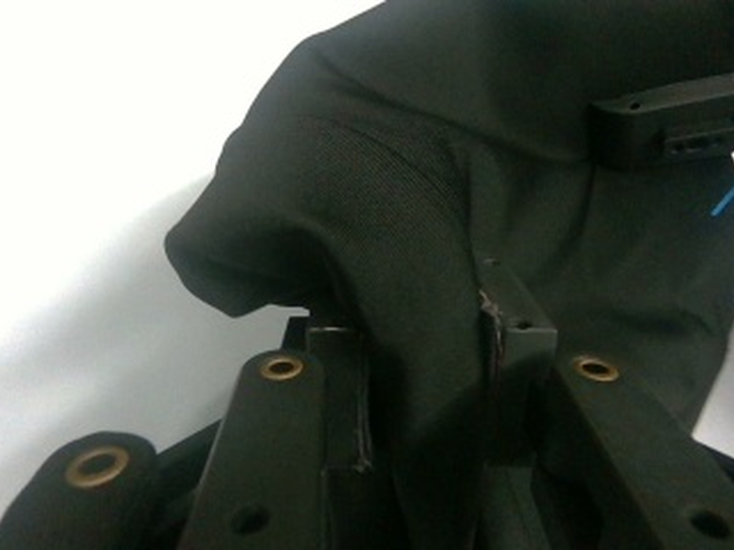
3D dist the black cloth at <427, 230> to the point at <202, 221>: 4 cm
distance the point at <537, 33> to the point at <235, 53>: 16 cm
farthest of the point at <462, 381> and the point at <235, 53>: the point at <235, 53>
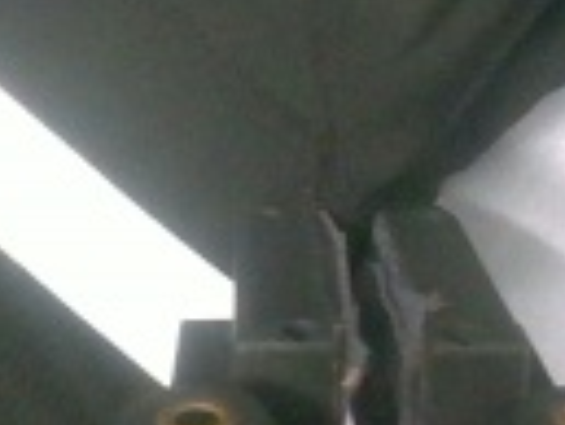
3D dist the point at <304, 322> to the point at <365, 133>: 3 cm
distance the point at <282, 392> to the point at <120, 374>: 6 cm
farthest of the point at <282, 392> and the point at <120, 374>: the point at <120, 374>
